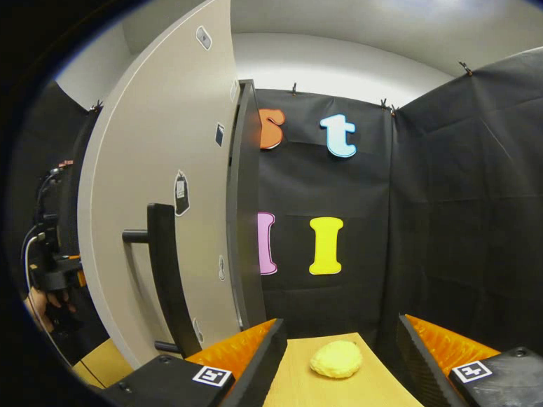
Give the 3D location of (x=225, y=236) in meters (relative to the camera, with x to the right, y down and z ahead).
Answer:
(-0.092, 0.070, 0.427)

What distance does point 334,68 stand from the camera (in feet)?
3.830

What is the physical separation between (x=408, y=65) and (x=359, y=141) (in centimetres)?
115.3

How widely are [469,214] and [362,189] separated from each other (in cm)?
57.0

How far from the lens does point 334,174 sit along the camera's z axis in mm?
1047

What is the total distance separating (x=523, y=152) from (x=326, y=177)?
0.846 metres

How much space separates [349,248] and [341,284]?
0.216m

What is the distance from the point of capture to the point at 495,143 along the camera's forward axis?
1.343ft

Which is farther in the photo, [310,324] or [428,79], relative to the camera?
[428,79]

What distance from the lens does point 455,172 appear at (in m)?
0.604

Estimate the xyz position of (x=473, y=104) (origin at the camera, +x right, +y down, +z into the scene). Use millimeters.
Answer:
(663, -439, 473)

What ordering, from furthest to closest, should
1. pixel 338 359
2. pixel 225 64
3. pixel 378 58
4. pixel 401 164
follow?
pixel 378 58
pixel 401 164
pixel 338 359
pixel 225 64

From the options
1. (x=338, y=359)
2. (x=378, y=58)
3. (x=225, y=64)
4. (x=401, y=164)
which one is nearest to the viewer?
(x=225, y=64)

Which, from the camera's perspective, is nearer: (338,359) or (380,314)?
(338,359)

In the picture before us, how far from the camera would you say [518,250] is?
0.308m

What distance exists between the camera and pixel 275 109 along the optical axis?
103.1 cm

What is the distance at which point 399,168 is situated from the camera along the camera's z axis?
98.0 cm

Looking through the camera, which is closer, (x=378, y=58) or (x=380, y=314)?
(x=380, y=314)

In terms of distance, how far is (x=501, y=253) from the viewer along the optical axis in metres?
0.371

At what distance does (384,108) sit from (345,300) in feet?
4.177

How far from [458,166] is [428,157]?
187 millimetres

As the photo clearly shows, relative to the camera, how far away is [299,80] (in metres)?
1.119

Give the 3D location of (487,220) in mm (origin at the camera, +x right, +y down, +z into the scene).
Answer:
(648, 46, 442)
